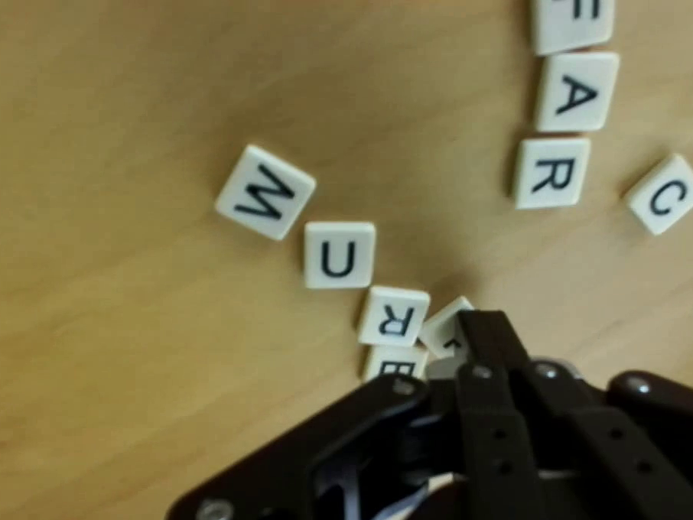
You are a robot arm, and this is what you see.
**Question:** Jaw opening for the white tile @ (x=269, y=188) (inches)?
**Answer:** Roughly 0.7 inches.

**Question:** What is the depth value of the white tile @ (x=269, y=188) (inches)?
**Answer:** Depth: 5.3 inches.

